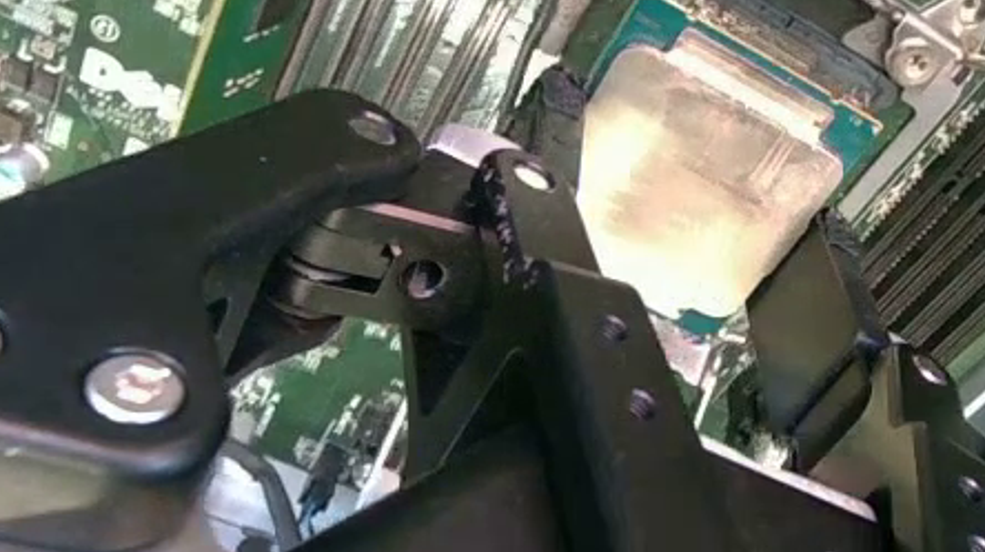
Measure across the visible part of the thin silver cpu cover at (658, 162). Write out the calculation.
Actual size ~ 4.1 cm
Opposite edges: (585, 122), (795, 237)
Size in the image = sqrt((795 - 585)**2 + (237 - 122)**2) = 239 px
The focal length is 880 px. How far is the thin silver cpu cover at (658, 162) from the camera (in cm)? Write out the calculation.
Distance = focal length * actual size / size in the image = 880 * 4.1 / 239 = 15.1 cm
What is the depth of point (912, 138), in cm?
17.4
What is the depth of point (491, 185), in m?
0.109
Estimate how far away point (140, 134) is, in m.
0.180
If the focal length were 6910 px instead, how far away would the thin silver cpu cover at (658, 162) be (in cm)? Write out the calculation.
Distance = focal length * actual size / size in the image = 6910 * 4.1 / 239 = 118.5 cm
